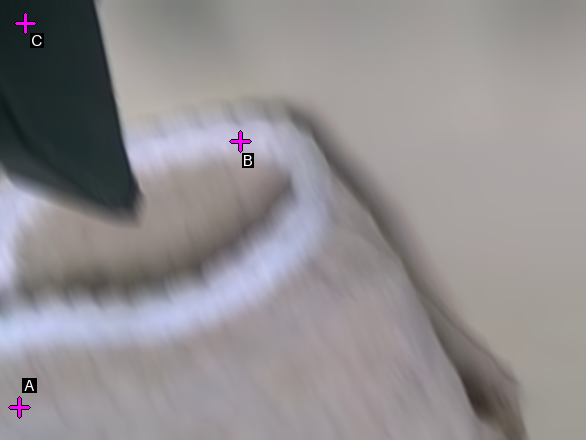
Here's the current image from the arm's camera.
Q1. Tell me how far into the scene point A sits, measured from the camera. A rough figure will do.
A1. 245 mm

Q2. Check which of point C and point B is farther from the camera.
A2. Point B

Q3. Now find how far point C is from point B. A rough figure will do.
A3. 122 mm

